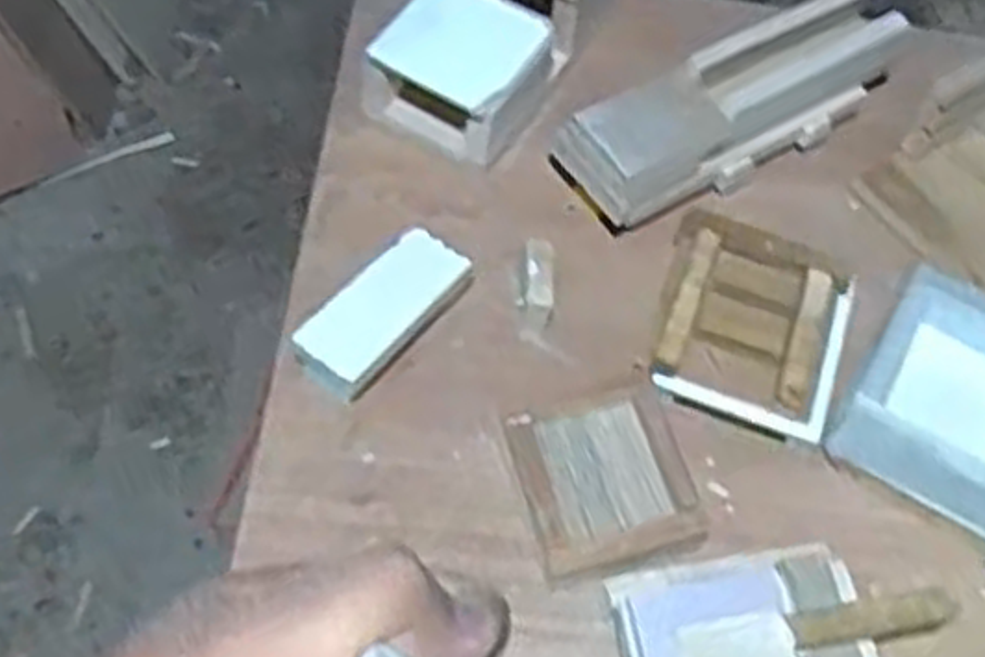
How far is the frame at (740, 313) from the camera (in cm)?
86.7
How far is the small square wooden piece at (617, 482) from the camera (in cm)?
78.3
